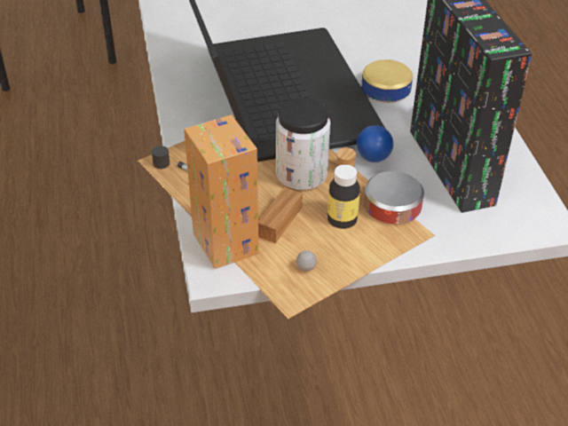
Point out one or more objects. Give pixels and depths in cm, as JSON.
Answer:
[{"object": "cap", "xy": [161, 157], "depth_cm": 135.6}]

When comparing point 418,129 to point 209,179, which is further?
point 418,129

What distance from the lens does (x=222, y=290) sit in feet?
3.92

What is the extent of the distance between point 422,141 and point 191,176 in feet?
1.33

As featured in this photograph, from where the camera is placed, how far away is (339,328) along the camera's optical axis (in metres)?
2.32

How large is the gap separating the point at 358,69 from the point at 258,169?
0.32 m

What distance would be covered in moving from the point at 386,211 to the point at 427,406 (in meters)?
1.01

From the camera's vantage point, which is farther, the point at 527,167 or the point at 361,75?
the point at 361,75

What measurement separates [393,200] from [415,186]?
0.147 ft

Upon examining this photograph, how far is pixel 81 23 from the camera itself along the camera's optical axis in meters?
3.38

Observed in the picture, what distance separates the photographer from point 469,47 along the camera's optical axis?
1.18 meters

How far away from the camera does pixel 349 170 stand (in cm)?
123.6

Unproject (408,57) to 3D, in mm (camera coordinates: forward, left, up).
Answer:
(1600, -222, 278)

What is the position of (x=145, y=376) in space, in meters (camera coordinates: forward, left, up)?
(2.203, 0.341, -0.402)

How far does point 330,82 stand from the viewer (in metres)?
1.52

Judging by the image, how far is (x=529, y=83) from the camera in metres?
3.11

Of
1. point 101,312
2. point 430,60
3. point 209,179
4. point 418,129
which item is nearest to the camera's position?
point 209,179

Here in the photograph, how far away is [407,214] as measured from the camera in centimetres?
127.1
